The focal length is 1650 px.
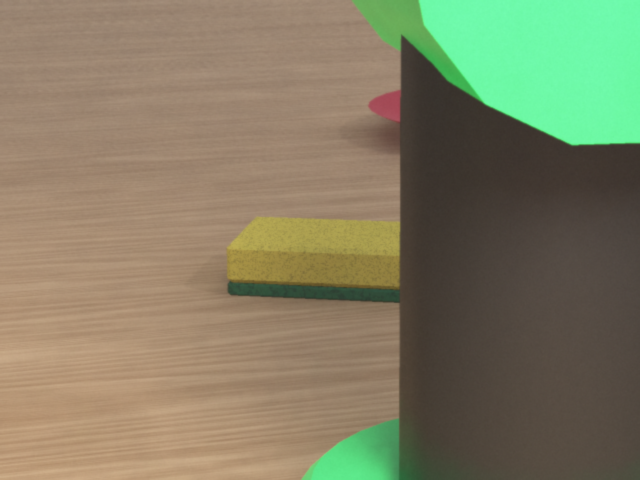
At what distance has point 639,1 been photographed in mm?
367

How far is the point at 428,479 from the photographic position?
0.428 m

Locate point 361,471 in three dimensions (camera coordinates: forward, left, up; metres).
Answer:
(0.461, -0.012, -0.065)

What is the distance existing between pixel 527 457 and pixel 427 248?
5.8cm

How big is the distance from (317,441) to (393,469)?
11.9 centimetres

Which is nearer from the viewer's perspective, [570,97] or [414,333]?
[570,97]

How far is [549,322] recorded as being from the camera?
401 mm

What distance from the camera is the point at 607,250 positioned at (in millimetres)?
398

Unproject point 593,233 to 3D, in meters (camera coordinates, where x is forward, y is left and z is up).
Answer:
(0.396, -0.066, 0.002)

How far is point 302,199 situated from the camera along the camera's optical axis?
946 mm

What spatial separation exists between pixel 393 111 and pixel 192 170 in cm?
17.5

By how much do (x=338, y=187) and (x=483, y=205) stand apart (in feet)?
1.899

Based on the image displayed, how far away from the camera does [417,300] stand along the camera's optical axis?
0.422 meters

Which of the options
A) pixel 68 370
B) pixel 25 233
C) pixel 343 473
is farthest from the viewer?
pixel 25 233

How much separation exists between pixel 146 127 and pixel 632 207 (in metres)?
0.803

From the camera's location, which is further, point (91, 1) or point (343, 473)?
point (91, 1)

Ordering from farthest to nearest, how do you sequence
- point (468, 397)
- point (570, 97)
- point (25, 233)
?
point (25, 233) → point (468, 397) → point (570, 97)

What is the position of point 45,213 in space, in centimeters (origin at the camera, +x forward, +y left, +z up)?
(91.8, 15.3, 1.5)

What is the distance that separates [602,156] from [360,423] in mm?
228

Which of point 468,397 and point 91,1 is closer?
point 468,397

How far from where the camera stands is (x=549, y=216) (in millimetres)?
394

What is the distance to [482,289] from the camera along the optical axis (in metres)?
0.404

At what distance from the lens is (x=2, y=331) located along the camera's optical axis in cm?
70.7
